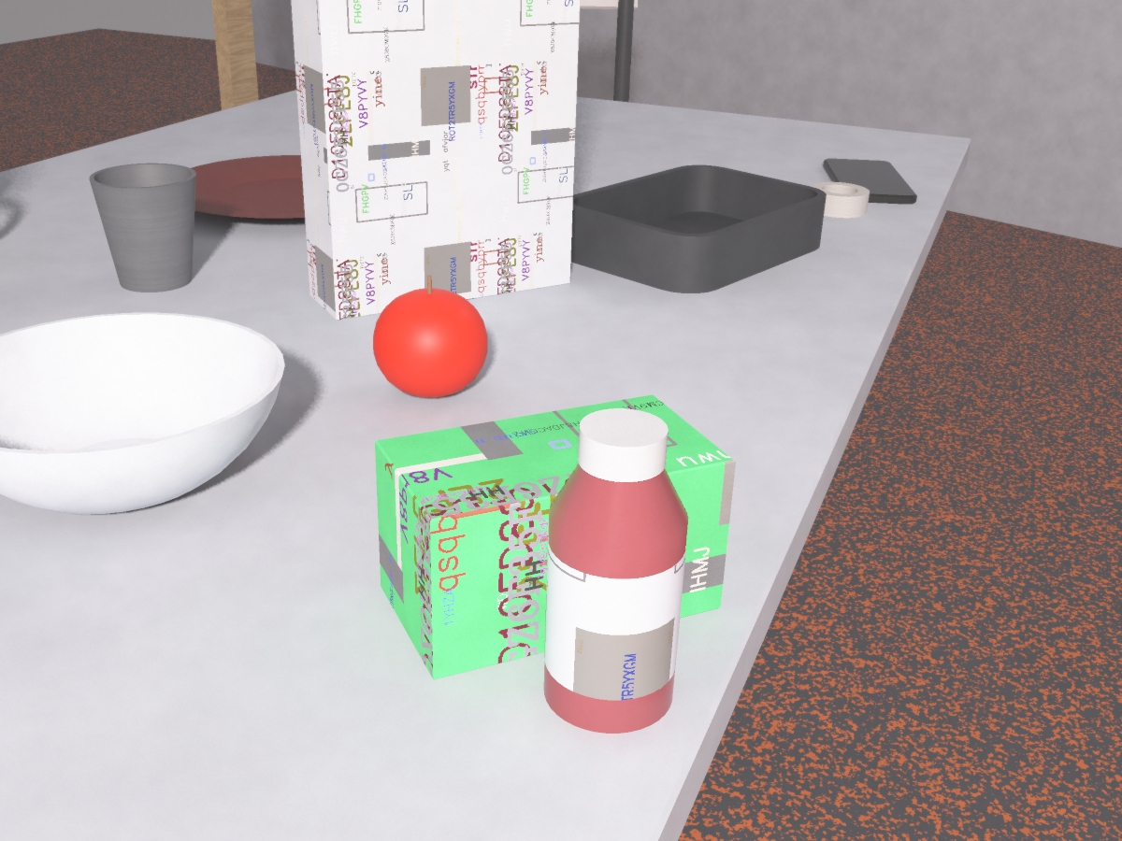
**Question:** I want to know how far the bowl at pixel (128,403) is from the camera.
[1] 63.2 centimeters
[2] 135.1 centimeters
[3] 92.4 centimeters
**Answer:** [1] 63.2 centimeters

**Question:** Depth check: which is nearer the camera, the cup at pixel (148,223) or the point at (667,523)?
[1] the point at (667,523)
[2] the cup at pixel (148,223)
**Answer:** [1] the point at (667,523)

**Question:** The point at (813,217) is less than 200 centimeters from camera, true?
[1] No
[2] Yes
**Answer:** [2] Yes

**Question:** Given the point at (946,537) and the box at pixel (496,528), return the one farther from the camera.
[1] the point at (946,537)
[2] the box at pixel (496,528)
**Answer:** [1] the point at (946,537)

**Question:** Which is closer to the camera if you compare the point at (509,92) and the point at (439,355)?
[1] the point at (439,355)
[2] the point at (509,92)
**Answer:** [1] the point at (439,355)

**Question:** What's the camera depth reading for the point at (386,250)?
[1] 78.8 centimeters
[2] 8.6 centimeters
[3] 18.0 centimeters
[4] 37.6 centimeters
**Answer:** [1] 78.8 centimeters

**Question:** What's the camera's distance to the point at (818,402)?
[1] 49.3 centimeters
[2] 69.5 centimeters
[3] 98.0 centimeters
[4] 35.0 centimeters
**Answer:** [2] 69.5 centimeters

**Question:** What is the true 3D distance from the bowl at pixel (128,403) to the cup at pixel (148,223)?
[1] 33.5 centimeters
[2] 52.5 centimeters
[3] 21.4 centimeters
[4] 82.2 centimeters
**Answer:** [3] 21.4 centimeters

